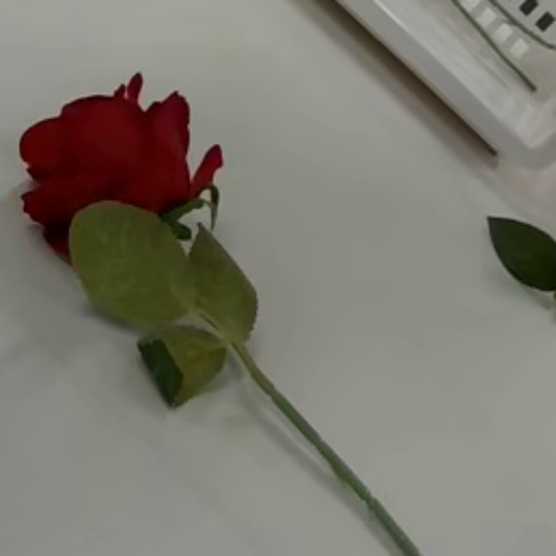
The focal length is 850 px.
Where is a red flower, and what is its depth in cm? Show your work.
Position in the image: (108, 151)
Endpoints: (23, 197), (188, 128)
Span in the image = √((188 − 23)² + (197 − 128)²) = 179 px
Real span ≈ 7.8 cm
Distance = focal length × real span / span in the image = 850 × 7.8 / 179 = 37.0 cm
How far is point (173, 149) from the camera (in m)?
0.37
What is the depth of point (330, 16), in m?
0.75
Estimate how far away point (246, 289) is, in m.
0.38
